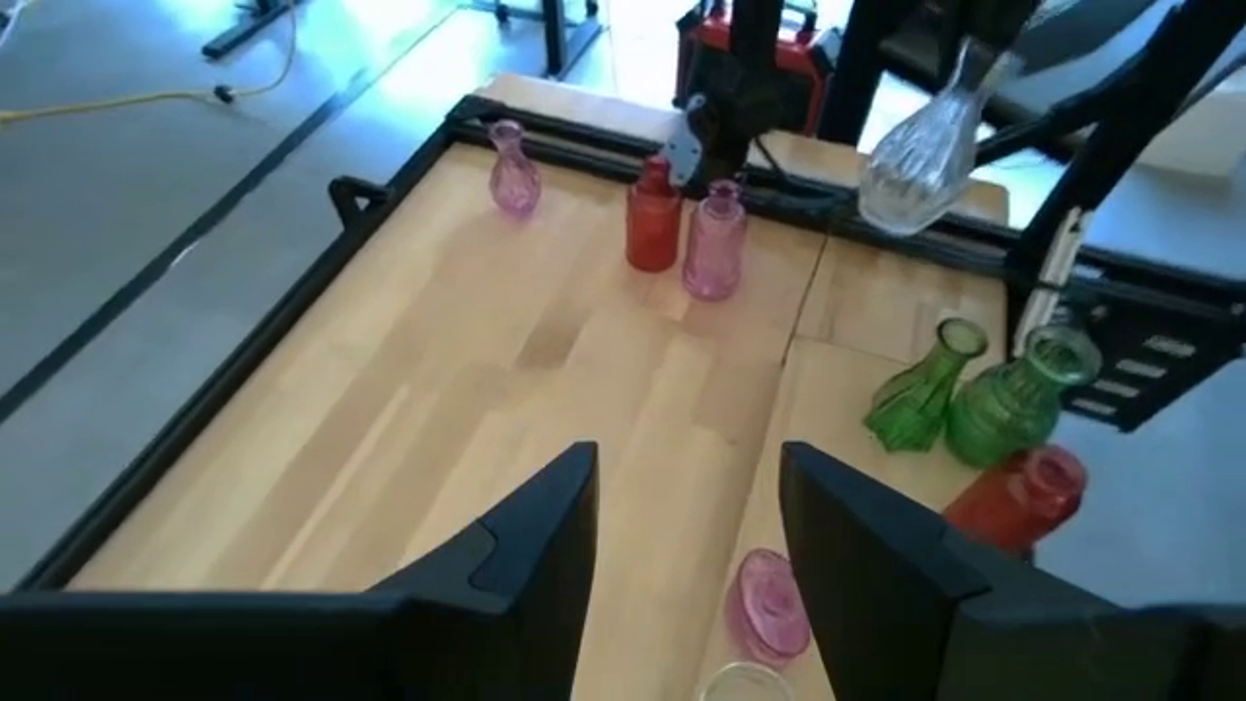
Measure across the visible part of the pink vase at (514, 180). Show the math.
Physical span: about 10.9 cm
Opposite edges: (514, 121), (514, 215)
Apparent span = 215 - 121 = 94 px
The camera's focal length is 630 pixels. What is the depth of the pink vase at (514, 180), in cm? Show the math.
Depth = focal length * physical span / apparent span = 630 * 10.9 / 94 = 73.1 cm
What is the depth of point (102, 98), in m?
2.328
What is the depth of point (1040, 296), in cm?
64.4
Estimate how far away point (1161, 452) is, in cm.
152.5
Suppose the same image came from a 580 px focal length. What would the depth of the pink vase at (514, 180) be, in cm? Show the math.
Depth = focal length * physical span / apparent span = 580 * 10.9 / 94 = 67.3 cm
